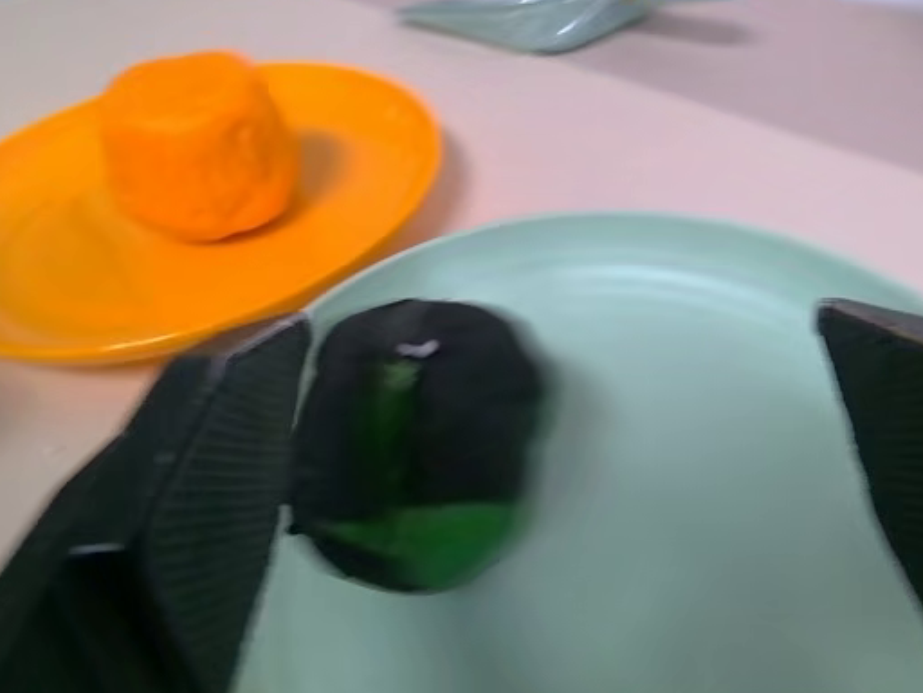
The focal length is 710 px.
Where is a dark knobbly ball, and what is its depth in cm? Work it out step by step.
Pixel: (420, 441)
Edges: (382, 586), (446, 301)
Apparent size = sqrt((446 - 382)^2 + (586 - 301)^2) = 292 px
Real size: about 6.1 cm
Distance = focal length * real size / apparent size = 710 * 6.1 / 292 = 14.8 cm
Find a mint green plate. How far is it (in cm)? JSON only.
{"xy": [716, 387], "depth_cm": 17.8}
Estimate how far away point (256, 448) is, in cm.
7.8
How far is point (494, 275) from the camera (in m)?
0.22
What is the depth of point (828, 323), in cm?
9.7
